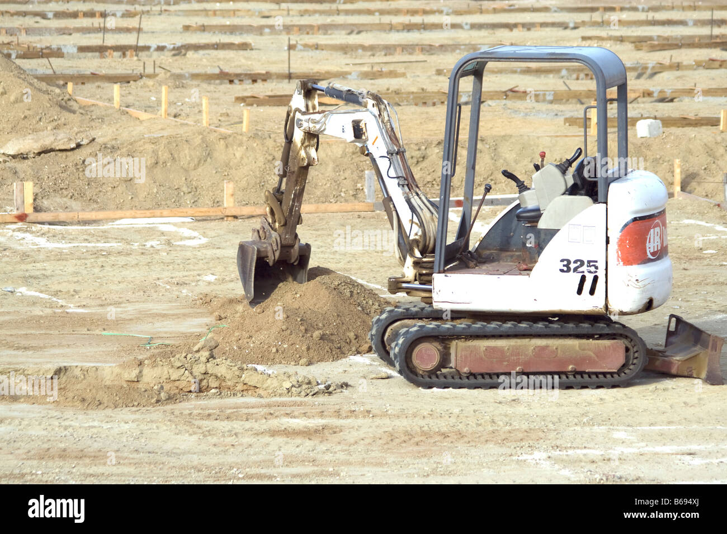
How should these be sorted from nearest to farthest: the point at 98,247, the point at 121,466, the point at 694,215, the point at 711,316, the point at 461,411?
the point at 121,466, the point at 461,411, the point at 711,316, the point at 98,247, the point at 694,215

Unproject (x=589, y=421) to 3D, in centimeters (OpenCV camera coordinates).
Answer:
(171, 117, 659)

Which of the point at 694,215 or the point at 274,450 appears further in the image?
the point at 694,215

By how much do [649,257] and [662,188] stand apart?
2.23ft

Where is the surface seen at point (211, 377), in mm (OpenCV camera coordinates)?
(-1273, 931, 7305)

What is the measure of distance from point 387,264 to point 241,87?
1453cm

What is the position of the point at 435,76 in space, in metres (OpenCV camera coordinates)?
(2.29, -6.03, 27.56)

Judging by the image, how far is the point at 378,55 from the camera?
31359 millimetres

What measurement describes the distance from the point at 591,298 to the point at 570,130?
45.5 ft

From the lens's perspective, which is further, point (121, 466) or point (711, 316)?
point (711, 316)

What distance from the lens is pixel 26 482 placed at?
212 inches

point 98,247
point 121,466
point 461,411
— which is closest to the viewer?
point 121,466

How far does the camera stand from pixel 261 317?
8.48 m

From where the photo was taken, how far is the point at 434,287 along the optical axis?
7.20m

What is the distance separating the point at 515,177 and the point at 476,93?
2.66 ft

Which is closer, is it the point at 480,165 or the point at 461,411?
the point at 461,411

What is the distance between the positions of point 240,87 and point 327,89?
1835 centimetres

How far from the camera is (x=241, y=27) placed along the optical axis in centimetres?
3441

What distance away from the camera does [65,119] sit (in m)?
19.0

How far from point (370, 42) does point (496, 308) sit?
90.9ft

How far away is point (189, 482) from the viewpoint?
542 cm

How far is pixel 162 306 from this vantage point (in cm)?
1032

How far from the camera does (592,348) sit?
23.8 ft
